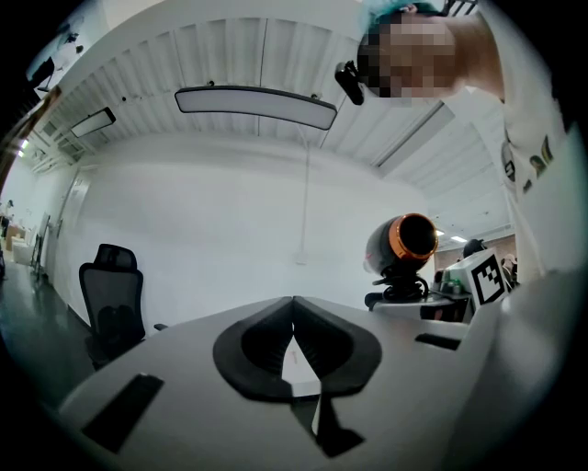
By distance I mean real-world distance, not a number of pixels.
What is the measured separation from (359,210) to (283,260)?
3.016 feet

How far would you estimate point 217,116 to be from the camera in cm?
107.4

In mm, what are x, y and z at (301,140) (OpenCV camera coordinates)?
(99, -1036, 1370)

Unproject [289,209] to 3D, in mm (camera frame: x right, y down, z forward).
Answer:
(-26, -205, 1163)

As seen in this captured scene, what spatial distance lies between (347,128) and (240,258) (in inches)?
61.76

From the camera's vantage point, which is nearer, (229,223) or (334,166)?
(229,223)

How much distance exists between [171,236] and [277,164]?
1.15 metres

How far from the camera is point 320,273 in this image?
1.07m

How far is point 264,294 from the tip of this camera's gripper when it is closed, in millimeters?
948

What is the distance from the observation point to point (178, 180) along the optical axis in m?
1.02

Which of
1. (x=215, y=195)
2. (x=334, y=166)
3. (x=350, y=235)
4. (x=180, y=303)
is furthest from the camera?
(x=334, y=166)

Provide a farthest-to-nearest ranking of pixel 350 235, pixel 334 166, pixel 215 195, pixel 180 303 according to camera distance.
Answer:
1. pixel 334 166
2. pixel 350 235
3. pixel 215 195
4. pixel 180 303

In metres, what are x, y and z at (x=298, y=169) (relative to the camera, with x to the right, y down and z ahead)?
(0.051, -0.629, 1.296)

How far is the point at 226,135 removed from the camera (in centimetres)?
125.3

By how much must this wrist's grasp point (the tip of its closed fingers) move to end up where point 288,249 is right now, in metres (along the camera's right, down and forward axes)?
(-0.046, 0.074, 0.958)

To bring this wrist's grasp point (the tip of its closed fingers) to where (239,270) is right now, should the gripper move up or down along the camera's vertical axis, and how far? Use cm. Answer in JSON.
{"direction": "down", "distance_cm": 22.1}

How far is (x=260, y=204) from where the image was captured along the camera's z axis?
112.1cm

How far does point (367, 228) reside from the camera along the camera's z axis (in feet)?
4.22

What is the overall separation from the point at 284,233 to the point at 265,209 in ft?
0.82

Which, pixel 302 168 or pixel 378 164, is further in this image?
pixel 378 164

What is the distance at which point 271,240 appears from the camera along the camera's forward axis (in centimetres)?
106.1

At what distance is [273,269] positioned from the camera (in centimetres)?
100.7

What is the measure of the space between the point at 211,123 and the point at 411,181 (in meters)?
2.78

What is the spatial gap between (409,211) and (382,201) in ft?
1.70

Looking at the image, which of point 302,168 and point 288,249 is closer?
point 288,249

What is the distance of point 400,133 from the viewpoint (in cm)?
105.0

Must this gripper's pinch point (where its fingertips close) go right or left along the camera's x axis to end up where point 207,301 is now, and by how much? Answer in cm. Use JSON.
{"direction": "left", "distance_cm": 62.5}
